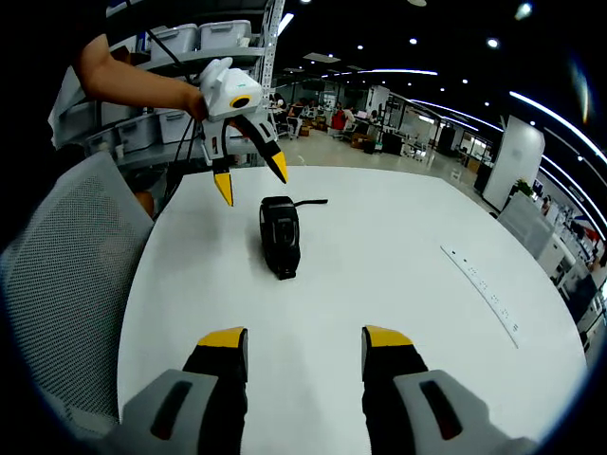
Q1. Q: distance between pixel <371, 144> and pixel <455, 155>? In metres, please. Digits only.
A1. 3.2

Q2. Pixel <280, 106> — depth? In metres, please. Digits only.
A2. 3.8

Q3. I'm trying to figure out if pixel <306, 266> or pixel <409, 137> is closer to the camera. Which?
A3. pixel <306, 266>

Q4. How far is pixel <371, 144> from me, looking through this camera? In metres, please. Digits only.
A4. 4.0

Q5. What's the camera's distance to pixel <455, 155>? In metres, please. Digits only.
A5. 4.6

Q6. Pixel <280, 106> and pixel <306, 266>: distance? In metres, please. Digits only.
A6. 4.6

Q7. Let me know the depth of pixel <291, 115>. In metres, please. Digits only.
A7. 3.9

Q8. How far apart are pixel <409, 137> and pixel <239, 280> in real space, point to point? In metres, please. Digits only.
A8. 5.9

